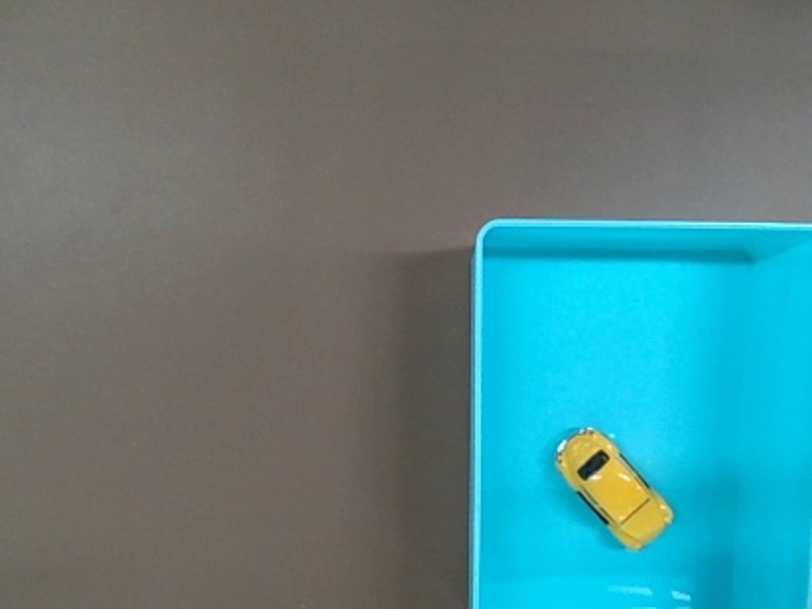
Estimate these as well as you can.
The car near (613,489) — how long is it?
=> Maybe 0.102m.
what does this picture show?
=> it shows a yellow toy car inside a bright blue open container on a brownish-grey surface.
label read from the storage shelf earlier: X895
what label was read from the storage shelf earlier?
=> X895
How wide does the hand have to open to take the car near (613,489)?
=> Just about 0.042m.
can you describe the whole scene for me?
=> a bright blue open container sits on a plain brownish-grey surface, partly cut off at the right and bottom of the view. inside it there's a small yellow toy car sitting at an angle. the rest of the surface looks empty.
